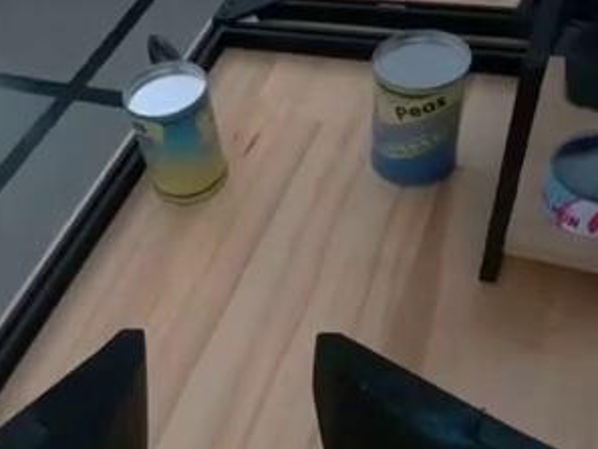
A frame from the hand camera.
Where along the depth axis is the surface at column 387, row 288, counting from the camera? Around 48.3 cm.
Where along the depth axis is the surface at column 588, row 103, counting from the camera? Around 34.1 cm.
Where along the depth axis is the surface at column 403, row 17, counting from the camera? Around 67.1 cm.
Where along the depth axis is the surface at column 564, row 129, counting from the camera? Around 50.1 cm.
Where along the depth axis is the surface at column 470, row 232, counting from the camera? Around 51.1 cm.
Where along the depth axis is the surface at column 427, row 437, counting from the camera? Around 7.2 cm.
